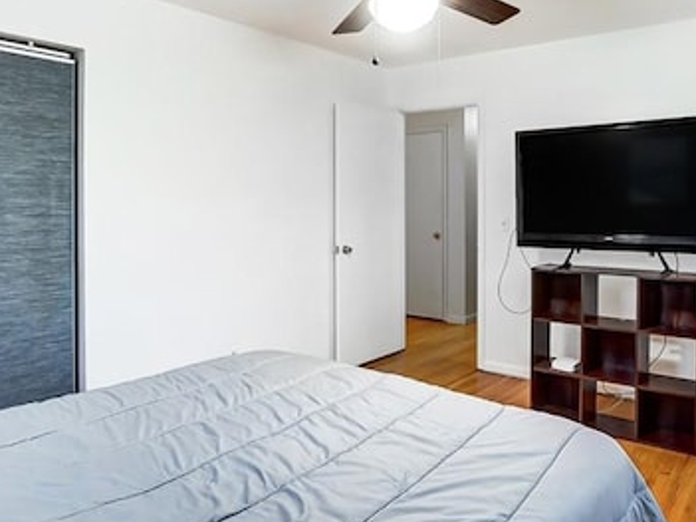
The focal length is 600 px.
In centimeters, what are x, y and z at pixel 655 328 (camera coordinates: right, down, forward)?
(161, 35, 308)

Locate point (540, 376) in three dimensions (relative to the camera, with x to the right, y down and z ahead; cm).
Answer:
(112, 66, 349)

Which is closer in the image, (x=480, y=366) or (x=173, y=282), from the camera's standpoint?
(x=173, y=282)

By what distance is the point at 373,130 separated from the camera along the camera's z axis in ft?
15.0

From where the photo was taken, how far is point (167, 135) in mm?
3325

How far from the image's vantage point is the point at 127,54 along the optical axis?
10.3 ft

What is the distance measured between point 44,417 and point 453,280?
4.79 m

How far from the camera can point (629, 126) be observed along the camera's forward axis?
10.2ft

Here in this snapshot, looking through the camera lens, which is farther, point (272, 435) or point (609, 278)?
point (609, 278)

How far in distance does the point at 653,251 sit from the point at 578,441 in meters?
1.93

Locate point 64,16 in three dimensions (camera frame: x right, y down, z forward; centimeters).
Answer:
(-135, -117, 287)

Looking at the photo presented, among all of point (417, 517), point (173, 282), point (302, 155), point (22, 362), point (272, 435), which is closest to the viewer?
point (417, 517)

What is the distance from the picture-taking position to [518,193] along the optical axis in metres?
3.56

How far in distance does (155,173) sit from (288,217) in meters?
1.00

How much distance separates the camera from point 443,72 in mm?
4428

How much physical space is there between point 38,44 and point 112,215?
873 mm

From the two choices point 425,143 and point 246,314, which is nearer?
point 246,314

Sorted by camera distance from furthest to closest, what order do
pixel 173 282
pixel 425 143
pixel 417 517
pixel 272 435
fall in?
pixel 425 143 > pixel 173 282 > pixel 272 435 > pixel 417 517

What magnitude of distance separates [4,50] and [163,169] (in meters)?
0.91

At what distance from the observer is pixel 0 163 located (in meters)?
2.75

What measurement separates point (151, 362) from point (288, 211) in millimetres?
1272

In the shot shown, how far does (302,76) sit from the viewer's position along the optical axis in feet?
13.2

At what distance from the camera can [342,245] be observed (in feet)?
14.4
